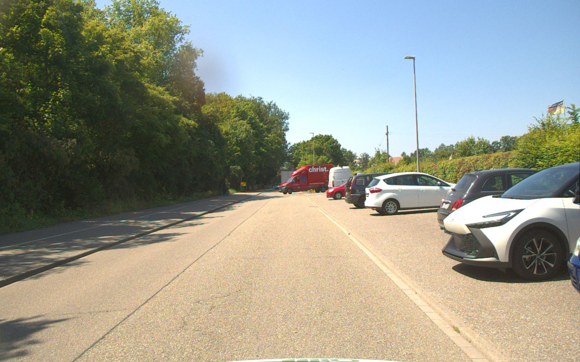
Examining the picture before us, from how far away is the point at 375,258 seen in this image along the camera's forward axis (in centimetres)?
952

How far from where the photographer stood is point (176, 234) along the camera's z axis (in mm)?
15518

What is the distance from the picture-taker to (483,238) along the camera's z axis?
6.99 metres

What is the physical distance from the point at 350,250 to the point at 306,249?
953mm

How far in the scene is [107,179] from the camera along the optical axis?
93.3 ft

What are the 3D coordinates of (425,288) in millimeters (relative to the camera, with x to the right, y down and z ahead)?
(1841, 1484, 6885)

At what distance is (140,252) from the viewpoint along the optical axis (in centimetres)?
1141

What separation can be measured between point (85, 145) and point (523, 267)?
836 inches

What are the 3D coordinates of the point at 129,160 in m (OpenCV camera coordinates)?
(-9.61, -1.00, 28.35)

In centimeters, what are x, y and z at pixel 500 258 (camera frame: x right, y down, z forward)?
(290, 108, 688)

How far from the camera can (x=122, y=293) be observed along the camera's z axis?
681 centimetres

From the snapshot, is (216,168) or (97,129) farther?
(216,168)

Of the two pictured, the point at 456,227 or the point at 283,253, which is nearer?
the point at 456,227

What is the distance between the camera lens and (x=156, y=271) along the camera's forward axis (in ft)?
27.9

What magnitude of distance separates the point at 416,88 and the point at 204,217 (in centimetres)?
1494

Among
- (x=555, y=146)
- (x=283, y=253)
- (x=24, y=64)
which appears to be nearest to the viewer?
(x=283, y=253)

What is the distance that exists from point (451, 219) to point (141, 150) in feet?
98.6

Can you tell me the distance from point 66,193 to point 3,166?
824cm

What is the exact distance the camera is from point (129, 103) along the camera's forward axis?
31110 millimetres

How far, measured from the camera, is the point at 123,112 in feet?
86.8

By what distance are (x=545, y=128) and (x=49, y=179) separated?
20960 mm

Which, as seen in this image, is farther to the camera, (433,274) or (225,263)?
(225,263)

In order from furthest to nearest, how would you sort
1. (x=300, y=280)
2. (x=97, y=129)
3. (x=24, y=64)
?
(x=97, y=129) → (x=24, y=64) → (x=300, y=280)
